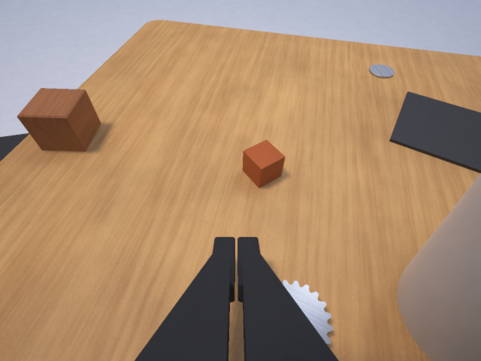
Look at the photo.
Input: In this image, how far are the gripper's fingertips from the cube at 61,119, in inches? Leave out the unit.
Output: 5.0
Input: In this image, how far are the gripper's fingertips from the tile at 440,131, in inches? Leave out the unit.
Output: 6.9
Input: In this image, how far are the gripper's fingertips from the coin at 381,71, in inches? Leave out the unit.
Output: 8.7
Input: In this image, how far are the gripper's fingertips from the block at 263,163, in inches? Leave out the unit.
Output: 2.1
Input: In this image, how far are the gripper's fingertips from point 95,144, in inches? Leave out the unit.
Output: 5.0
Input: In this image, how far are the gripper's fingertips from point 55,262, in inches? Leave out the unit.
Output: 3.5
